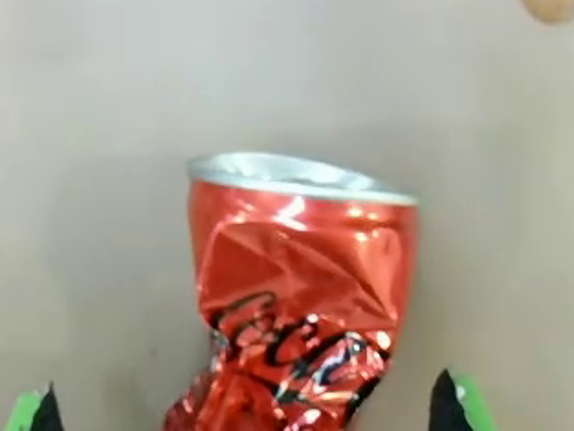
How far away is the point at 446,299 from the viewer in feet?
0.579

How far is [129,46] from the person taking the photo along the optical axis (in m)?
0.165

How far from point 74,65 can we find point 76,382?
0.089 meters

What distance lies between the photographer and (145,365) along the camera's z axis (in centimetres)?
18.0

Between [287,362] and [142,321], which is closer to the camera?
[287,362]

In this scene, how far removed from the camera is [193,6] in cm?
16.3

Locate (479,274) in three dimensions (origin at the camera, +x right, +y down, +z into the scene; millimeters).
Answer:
(52, 15, 175)

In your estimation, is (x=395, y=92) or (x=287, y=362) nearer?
(x=287, y=362)

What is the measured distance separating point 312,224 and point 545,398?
106 mm

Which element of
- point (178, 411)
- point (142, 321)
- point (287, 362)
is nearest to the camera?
point (287, 362)

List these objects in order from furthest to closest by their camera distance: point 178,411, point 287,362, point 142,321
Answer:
point 142,321, point 178,411, point 287,362

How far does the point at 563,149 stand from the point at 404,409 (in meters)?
0.083

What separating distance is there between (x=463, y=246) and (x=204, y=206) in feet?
0.255

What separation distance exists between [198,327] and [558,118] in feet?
0.365

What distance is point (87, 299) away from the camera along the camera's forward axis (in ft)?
0.579

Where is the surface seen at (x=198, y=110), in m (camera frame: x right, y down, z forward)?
(-0.022, -0.027, 0.168)

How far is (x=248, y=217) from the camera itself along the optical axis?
0.407ft

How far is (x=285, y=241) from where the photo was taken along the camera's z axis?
4.84 inches

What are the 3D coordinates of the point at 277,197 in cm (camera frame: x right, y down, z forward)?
(-0.2, -0.3, 12.3)

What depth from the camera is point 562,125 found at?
168 millimetres

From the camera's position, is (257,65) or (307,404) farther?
(257,65)

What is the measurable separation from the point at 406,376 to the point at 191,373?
0.059m

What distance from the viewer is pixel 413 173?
17.1cm
